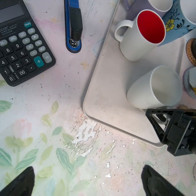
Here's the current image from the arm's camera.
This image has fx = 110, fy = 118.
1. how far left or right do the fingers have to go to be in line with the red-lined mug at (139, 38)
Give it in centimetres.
Approximately 12.5 centimetres to the right.
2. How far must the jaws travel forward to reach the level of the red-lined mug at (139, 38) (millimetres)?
About 237 millimetres, forward only.
